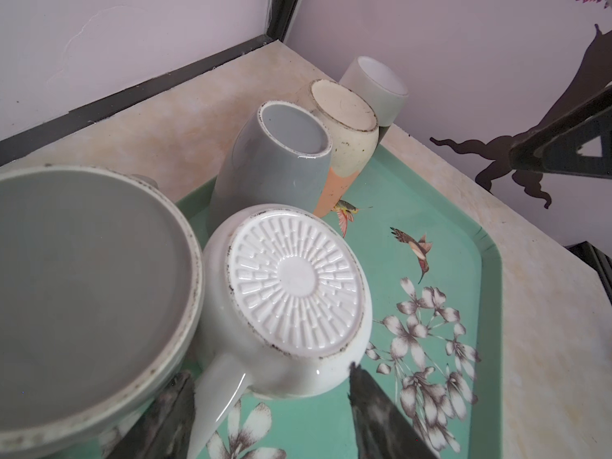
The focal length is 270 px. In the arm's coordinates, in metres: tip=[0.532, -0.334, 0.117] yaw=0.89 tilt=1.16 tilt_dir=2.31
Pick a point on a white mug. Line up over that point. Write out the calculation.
White mug: pixel (282, 333)
Going straight down, the gripper lands at: (257, 397)
Offset right in the image ≈ 0.007 m
Offset up in the image ≈ 0.020 m
Image right, in the arm's axes = (cos(yaw), sin(yaw)) = (cos(0.89), sin(0.89)) = (0.629, 0.777)
Image up, in the arm's axes = (-sin(yaw), cos(yaw)) = (-0.777, 0.629)
Move = offset right * image right + offset up * image up = 0.007 * (0.629, 0.777) + 0.020 * (-0.777, 0.629) = (-0.011, 0.018) m
Target = tip + move = (0.532, -0.334) + (-0.011, 0.018) = (0.521, -0.316) m
Distance to move = sqrt((-0.011)^2 + 0.018^2) = 0.021 m
Already lined up (within 0.02 m)? 0.021 >= 0.02, so no
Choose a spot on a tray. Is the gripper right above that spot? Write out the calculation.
Tray: pixel (304, 454)
Going straight down, the gripper lands at: (257, 397)
Offset right in the image ≈ 0.057 m
Offset up in the image ≈ -0.014 m
Image right, in the arm's axes = (cos(yaw), sin(yaw)) = (cos(0.89), sin(0.89)) = (0.629, 0.777)
Image up, in the arm's axes = (-sin(yaw), cos(yaw)) = (-0.777, 0.629)
Move = offset right * image right + offset up * image up = 0.057 * (0.629, 0.777) + (-0.014) * (-0.777, 0.629) = (0.047, 0.035) m
Target = tip + move = (0.532, -0.334) + (0.047, 0.035) = (0.579, -0.299) m
Distance to move = sqrt(0.047^2 + 0.035^2) = 0.059 m
Lined up (within 0.02 m)? 0.059 >= 0.02, so no
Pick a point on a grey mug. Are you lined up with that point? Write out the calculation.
Grey mug: pixel (277, 164)
Going straight down, the gripper lands at: (257, 397)
Offset right in the image ≈ 0.008 m
Offset up in the image ≈ 0.119 m
Image right, in the arm's axes = (cos(yaw), sin(yaw)) = (cos(0.89), sin(0.89)) = (0.629, 0.777)
Image up, in the arm's axes = (-sin(yaw), cos(yaw)) = (-0.777, 0.629)
Move = offset right * image right + offset up * image up = 0.008 * (0.629, 0.777) + 0.119 * (-0.777, 0.629) = (-0.087, 0.081) m
Target = tip + move = (0.532, -0.334) + (-0.087, 0.081) = (0.445, -0.253) m
Distance to move = sqrt((-0.087)^2 + 0.081^2) = 0.119 m
Lined up (within 0.02 m)? 0.119 >= 0.02, so no
